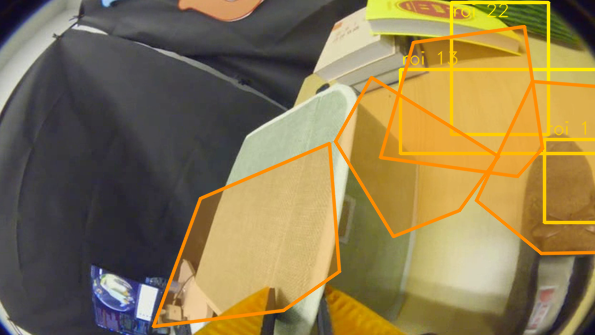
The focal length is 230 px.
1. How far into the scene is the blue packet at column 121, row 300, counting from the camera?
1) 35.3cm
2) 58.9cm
2
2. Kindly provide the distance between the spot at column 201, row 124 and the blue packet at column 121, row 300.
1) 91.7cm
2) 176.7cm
1
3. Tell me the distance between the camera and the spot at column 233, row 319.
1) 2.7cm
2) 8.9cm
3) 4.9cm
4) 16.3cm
2
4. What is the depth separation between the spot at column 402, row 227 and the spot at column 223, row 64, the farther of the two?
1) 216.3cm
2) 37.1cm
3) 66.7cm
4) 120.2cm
3
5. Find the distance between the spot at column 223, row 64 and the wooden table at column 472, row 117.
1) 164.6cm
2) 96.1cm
2
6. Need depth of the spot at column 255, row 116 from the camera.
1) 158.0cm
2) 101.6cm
2
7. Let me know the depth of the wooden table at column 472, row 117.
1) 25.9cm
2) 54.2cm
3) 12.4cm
1
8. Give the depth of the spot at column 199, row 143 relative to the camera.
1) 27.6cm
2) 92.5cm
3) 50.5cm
2
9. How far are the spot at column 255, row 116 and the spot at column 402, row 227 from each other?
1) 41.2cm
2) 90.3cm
2
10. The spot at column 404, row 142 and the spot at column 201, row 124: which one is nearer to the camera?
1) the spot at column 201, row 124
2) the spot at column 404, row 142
2
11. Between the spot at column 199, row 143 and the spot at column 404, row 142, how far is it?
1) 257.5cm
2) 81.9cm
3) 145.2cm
2
